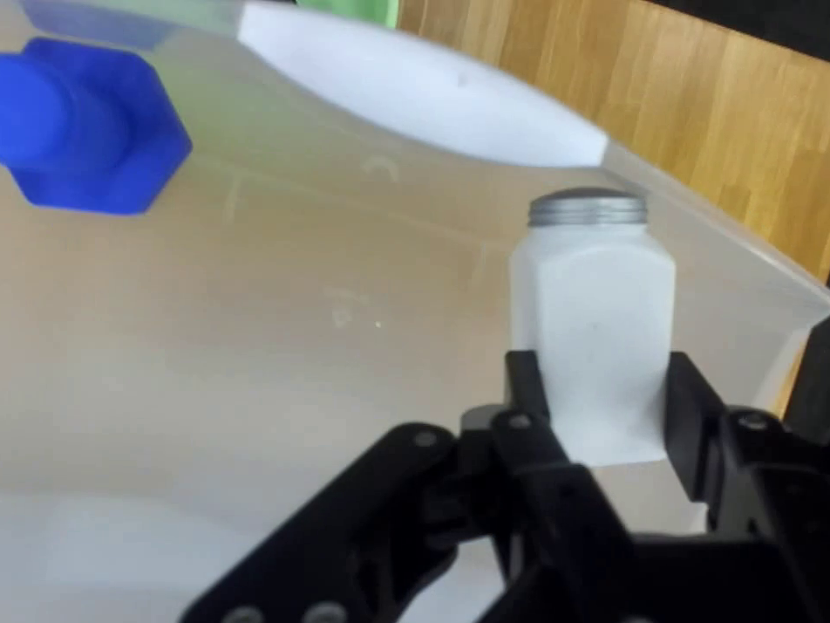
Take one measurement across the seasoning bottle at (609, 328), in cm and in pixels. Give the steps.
True size ~ 4.0 cm
Edge pixels: (510, 328), (672, 328)
Apparent size = 672 - 510 = 162 px
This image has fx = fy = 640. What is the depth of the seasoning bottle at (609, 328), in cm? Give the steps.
Depth = focal length * true size / apparent size = 640 * 4.0 / 162 = 15.8 cm
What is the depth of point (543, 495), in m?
0.096
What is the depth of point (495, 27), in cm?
42.0
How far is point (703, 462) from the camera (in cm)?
14.3
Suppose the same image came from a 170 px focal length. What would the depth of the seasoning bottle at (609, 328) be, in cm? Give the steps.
Depth = focal length * true size / apparent size = 170 * 4.0 / 162 = 4.2 cm
